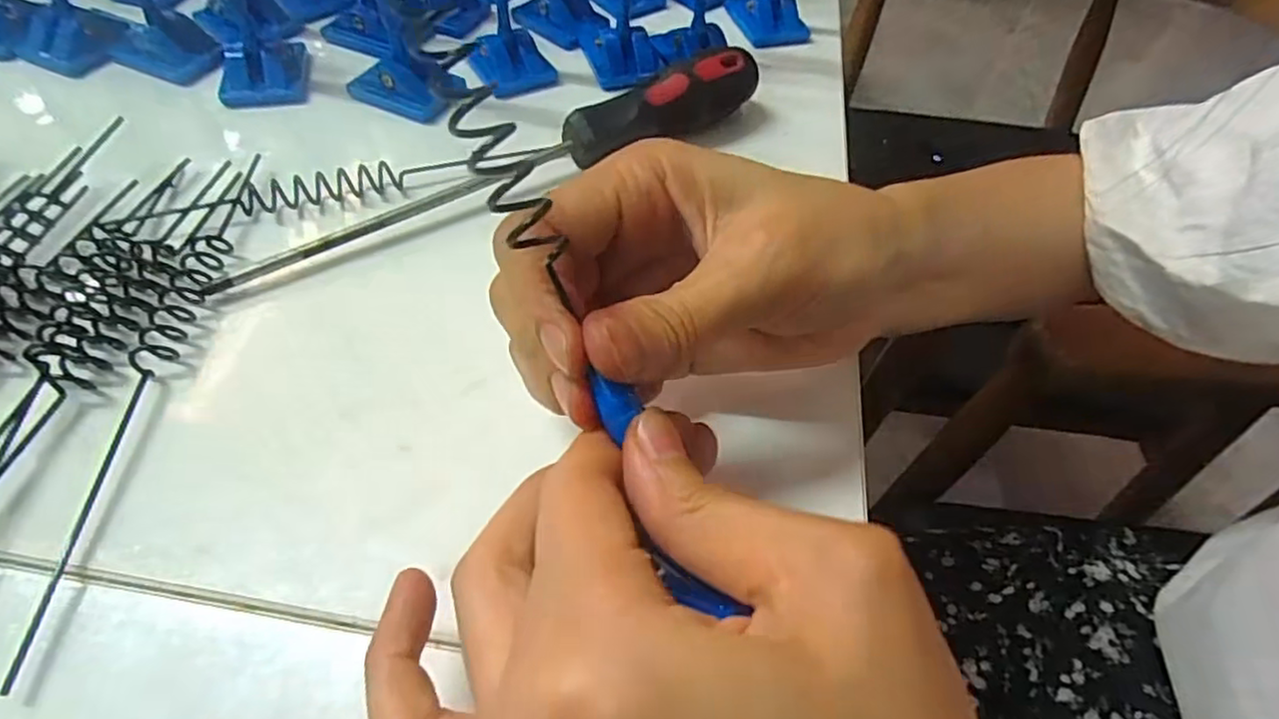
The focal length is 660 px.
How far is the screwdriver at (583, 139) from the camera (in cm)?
26.1
